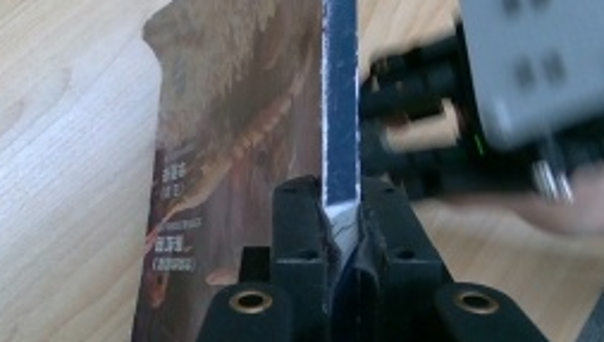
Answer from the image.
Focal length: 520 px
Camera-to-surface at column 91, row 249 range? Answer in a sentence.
From the lens, the surface at column 91, row 249 is about 28.1 cm away.

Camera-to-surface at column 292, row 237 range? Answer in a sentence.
From the lens, the surface at column 292, row 237 is about 8.5 cm away.

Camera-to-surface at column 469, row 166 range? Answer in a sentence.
From the lens, the surface at column 469, row 166 is about 19.6 cm away.

